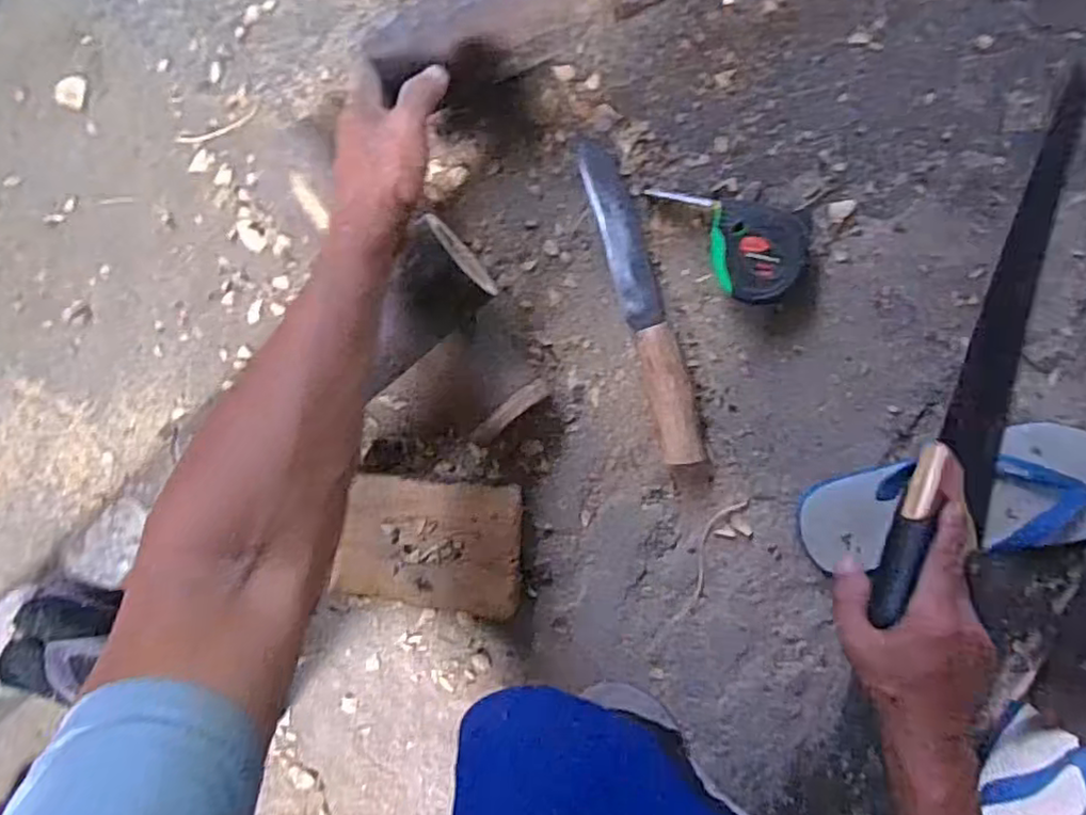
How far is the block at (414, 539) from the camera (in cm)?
62.0
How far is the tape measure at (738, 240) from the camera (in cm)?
57.3
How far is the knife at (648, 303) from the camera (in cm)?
59.0
